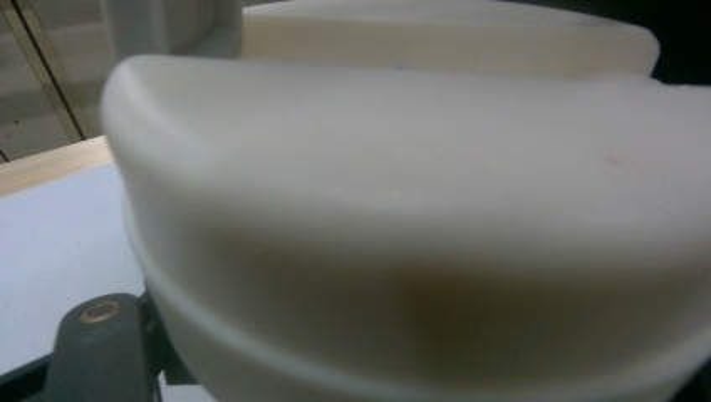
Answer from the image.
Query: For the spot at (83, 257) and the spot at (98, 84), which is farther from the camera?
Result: spot at (98, 84)
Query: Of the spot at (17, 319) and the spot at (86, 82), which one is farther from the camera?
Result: spot at (86, 82)
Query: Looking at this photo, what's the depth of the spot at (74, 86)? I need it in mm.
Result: 1096
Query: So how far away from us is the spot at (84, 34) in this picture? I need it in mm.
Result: 1063
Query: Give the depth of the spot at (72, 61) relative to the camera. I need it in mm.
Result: 1069
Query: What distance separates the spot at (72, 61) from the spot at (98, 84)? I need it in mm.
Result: 88
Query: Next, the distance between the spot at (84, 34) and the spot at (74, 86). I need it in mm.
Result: 157
